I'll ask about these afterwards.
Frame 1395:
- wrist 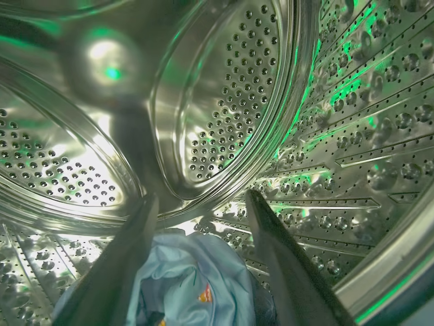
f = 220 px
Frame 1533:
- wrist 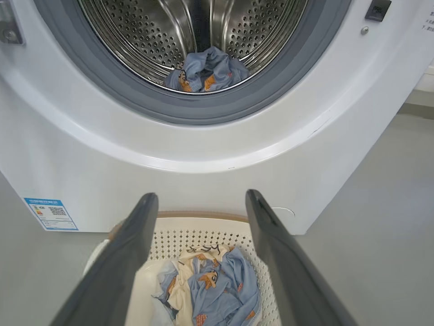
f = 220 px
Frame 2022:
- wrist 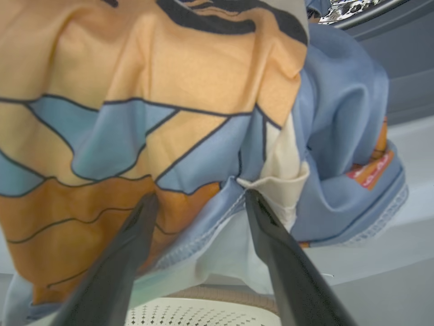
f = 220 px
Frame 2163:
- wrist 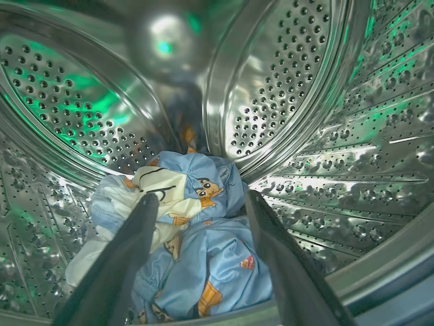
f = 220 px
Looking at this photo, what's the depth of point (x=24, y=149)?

0.315 m

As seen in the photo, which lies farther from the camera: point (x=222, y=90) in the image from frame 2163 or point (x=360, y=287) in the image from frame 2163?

Point (x=222, y=90) in the image from frame 2163

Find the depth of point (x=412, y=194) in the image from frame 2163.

0.228 m

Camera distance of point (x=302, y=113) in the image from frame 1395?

0.319 m

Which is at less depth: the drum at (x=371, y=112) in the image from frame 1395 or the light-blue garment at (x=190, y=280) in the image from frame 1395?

The light-blue garment

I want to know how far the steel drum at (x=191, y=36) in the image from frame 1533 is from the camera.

0.569 m

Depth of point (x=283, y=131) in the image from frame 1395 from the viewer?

0.352 m

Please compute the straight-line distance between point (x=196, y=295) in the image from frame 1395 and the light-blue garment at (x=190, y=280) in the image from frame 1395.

0.012 m

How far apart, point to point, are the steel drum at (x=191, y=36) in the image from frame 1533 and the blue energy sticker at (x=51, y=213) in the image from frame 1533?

0.523 m

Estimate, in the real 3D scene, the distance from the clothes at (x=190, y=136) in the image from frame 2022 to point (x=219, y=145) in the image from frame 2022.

0.011 m

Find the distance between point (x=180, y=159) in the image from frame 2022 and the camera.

0.080 m

